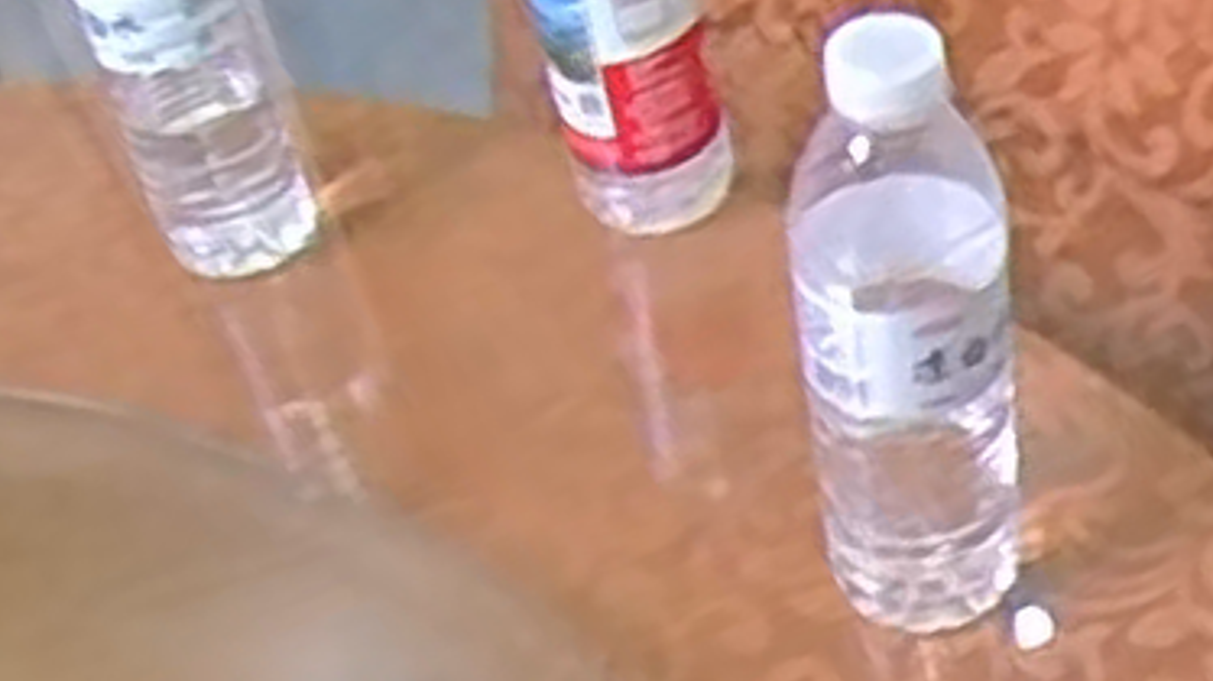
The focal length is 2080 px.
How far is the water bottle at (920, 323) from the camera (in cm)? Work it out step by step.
Opposite edges: (887, 11), (920, 636)
Real size ≈ 18.7 cm
Size in the image = √((920 - 887)² + (636 - 11)²) = 626 px
Distance from the camera = focal length · real size / size in the image = 2080 · 18.7 / 626 = 62.1 cm
